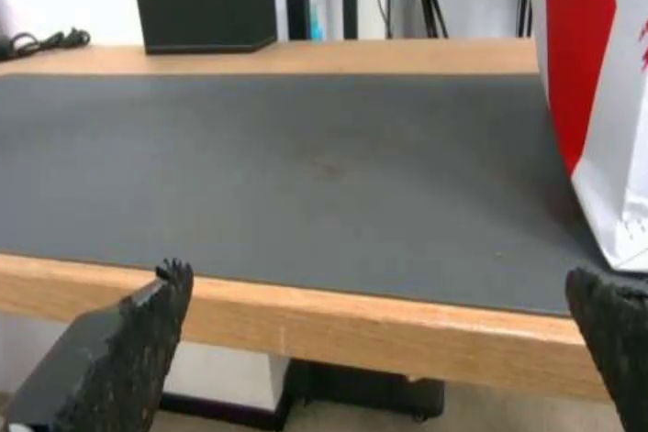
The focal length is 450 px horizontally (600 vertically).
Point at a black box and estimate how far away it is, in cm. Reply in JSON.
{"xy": [218, 10], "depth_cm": 72.2}
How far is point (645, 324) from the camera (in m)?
0.10
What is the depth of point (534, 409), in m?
1.23
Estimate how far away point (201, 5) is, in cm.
72.4
